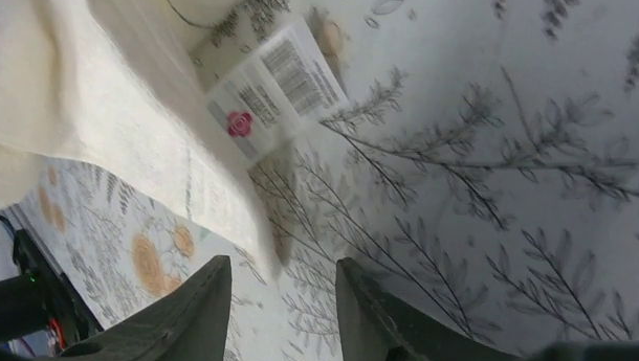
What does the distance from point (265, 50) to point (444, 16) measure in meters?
0.068

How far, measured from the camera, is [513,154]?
0.109m

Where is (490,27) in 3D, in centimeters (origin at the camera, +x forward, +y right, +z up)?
(10.8, 3.8, 3.4)

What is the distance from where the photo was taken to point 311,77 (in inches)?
5.83

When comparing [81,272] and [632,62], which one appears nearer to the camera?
[632,62]

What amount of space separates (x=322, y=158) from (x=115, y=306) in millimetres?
254

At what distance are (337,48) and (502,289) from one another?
81 mm

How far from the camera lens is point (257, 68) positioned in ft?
0.543

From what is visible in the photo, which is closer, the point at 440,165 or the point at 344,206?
the point at 440,165

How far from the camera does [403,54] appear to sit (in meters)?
0.124

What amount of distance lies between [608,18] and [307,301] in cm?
12.4

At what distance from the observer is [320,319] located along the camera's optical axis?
166mm

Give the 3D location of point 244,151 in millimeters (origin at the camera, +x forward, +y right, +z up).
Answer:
(179, -30, 11)

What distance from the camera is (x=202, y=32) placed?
18.3cm

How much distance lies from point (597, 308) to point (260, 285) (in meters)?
0.124

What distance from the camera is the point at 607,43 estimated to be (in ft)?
0.308

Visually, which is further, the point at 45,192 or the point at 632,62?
the point at 45,192

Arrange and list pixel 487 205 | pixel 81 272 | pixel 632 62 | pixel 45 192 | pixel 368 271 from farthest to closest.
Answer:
pixel 45 192 > pixel 81 272 > pixel 368 271 > pixel 487 205 > pixel 632 62

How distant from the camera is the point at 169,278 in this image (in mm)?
250

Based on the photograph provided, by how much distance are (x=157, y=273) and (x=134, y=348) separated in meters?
0.202

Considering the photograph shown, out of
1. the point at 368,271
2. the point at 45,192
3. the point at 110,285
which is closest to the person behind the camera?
the point at 368,271

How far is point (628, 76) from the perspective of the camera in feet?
0.302

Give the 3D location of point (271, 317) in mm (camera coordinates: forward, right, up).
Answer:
(188, -20, -58)
